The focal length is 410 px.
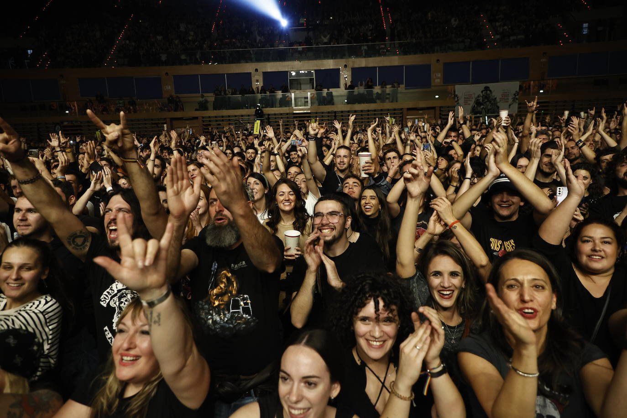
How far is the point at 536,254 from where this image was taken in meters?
2.10

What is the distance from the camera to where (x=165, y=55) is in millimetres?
24891

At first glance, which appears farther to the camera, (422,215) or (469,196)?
(422,215)

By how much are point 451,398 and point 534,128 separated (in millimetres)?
7013

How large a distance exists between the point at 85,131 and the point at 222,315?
23576mm

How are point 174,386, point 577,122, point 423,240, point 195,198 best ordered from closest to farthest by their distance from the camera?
point 174,386
point 195,198
point 423,240
point 577,122

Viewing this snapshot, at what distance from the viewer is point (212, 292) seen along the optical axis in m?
2.54

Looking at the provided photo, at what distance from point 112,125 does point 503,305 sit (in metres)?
2.36

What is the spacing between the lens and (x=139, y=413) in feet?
5.74

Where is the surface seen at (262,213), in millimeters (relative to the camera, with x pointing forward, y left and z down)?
(4520, 560, 53)

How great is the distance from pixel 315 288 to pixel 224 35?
29.5 metres

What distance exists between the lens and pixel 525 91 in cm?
2055

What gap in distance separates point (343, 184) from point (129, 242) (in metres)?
3.38

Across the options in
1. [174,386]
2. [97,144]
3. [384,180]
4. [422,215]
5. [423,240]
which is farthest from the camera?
[97,144]

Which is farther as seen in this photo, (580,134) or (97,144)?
(97,144)

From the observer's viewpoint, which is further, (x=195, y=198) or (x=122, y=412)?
(x=195, y=198)

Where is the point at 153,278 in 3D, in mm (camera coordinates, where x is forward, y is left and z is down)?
(1448, 564, 246)

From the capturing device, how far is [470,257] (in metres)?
2.71

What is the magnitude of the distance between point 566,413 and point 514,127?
42.3 ft

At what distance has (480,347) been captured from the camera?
1.93 meters

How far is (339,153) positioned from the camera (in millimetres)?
5805

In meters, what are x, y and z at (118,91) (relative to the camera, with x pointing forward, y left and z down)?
(24.92, 11.85, -7.14)

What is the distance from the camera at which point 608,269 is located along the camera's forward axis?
2594mm
